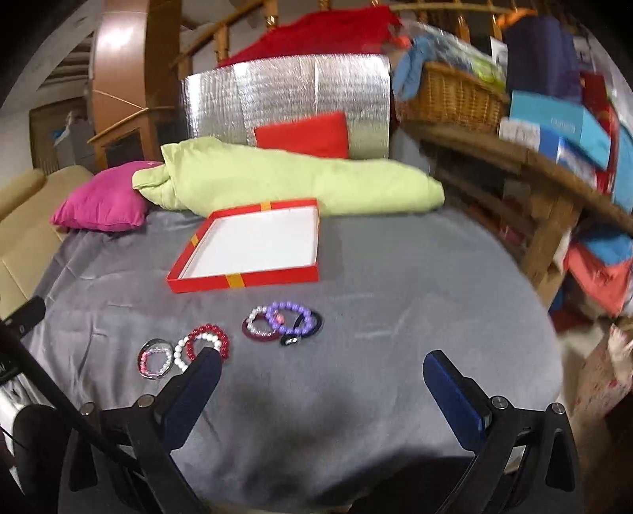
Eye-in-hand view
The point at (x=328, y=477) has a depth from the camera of 16.8 cm.
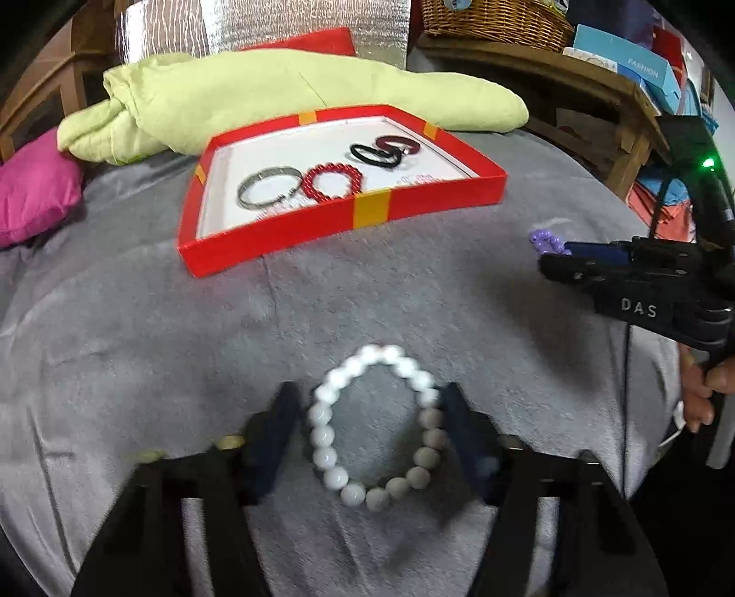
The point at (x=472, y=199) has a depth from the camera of 20.9 cm.
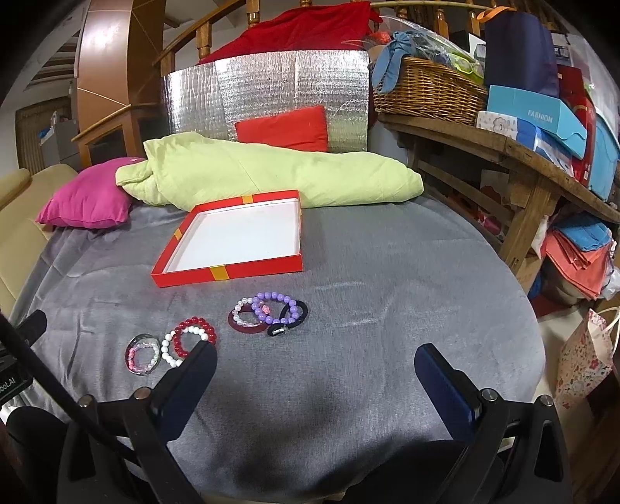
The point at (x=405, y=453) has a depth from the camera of 17.1 cm.
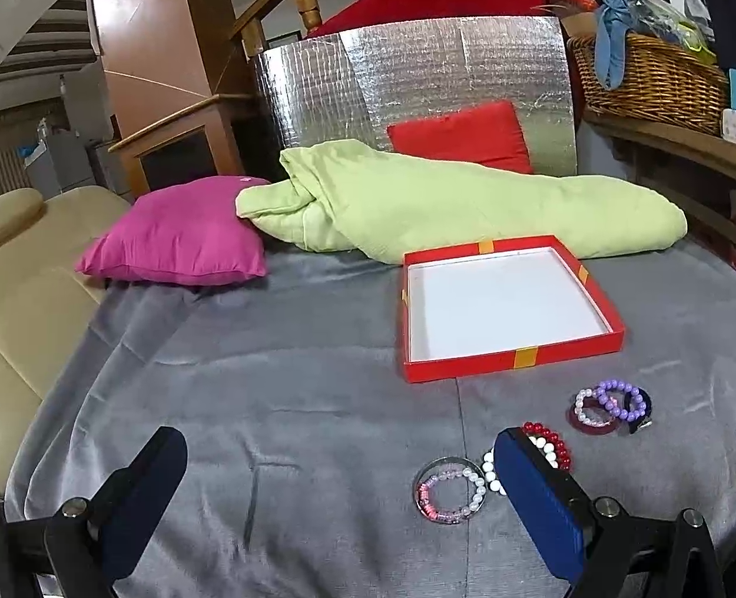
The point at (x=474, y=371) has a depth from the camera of 37.7 cm.
